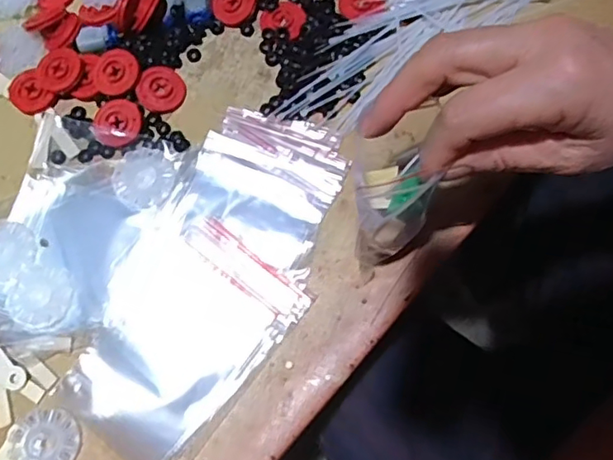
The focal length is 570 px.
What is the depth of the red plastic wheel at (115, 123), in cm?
38.6
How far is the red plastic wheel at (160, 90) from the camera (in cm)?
39.9
